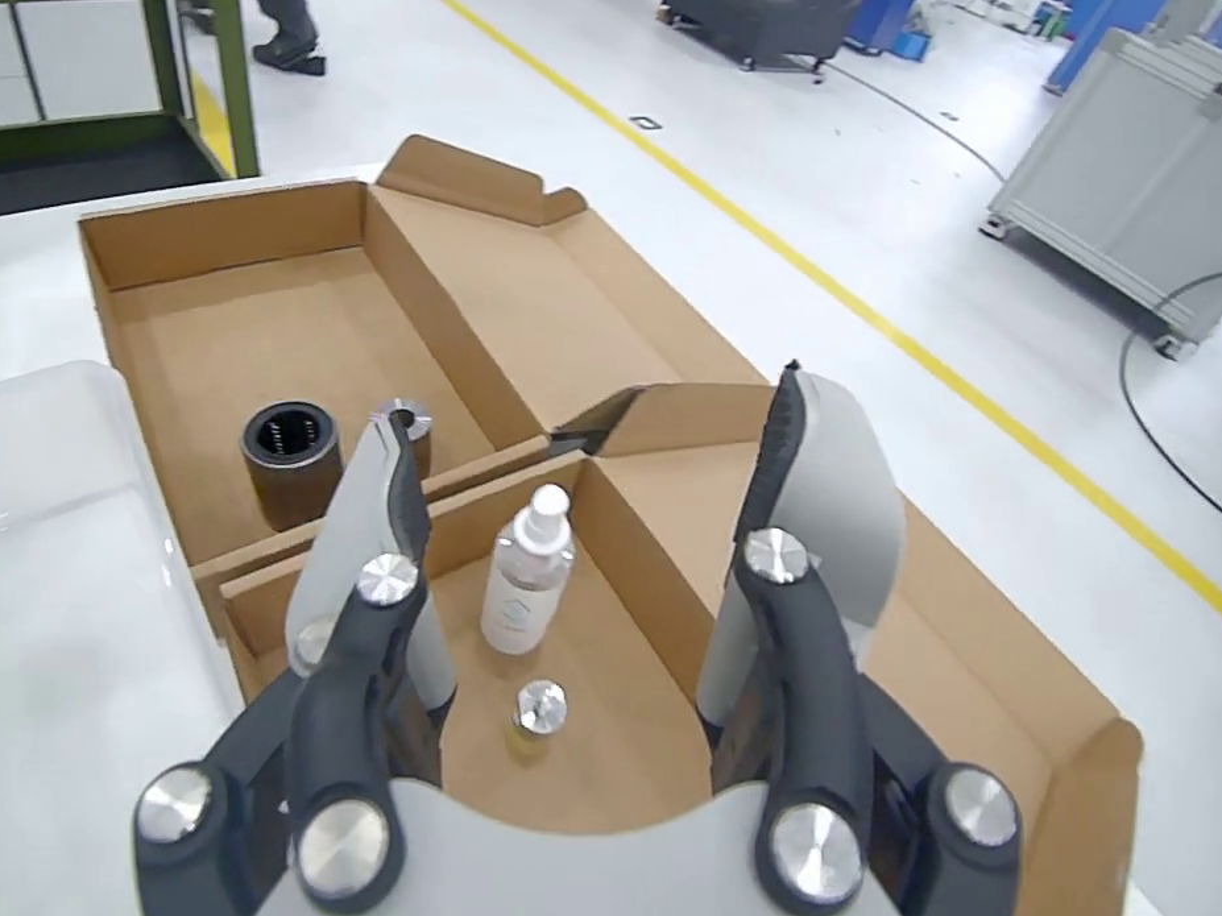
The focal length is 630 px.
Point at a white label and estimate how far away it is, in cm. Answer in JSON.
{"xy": [516, 614], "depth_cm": 33.3}
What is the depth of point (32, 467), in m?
0.34
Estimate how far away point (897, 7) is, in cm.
399.2
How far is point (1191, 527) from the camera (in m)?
1.61
